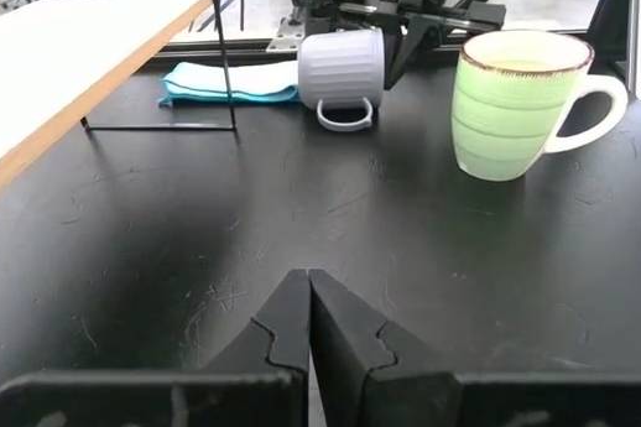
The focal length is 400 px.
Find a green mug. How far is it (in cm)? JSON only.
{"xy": [522, 78], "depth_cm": 28.5}
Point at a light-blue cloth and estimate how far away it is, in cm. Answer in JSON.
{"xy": [264, 84], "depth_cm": 53.2}
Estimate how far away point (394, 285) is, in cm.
28.8
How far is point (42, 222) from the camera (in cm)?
38.5
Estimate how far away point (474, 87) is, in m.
0.309
